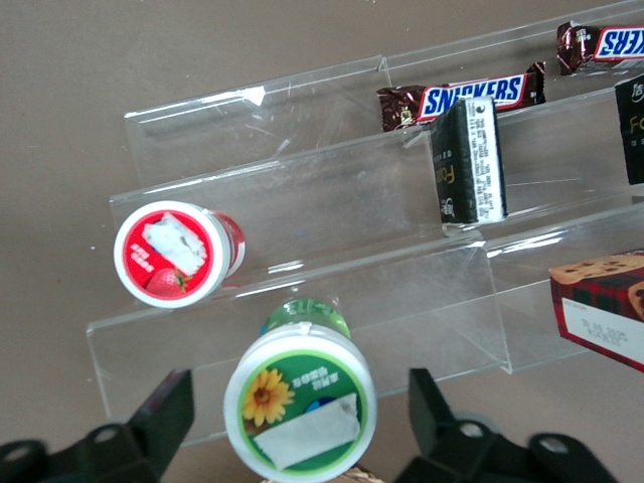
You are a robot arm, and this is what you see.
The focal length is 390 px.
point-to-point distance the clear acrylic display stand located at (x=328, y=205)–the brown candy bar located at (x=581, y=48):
25.4 cm
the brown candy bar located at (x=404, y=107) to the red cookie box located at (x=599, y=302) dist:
21.2 cm
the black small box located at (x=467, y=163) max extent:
7.3 cm
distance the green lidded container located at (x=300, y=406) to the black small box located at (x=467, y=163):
16.7 cm
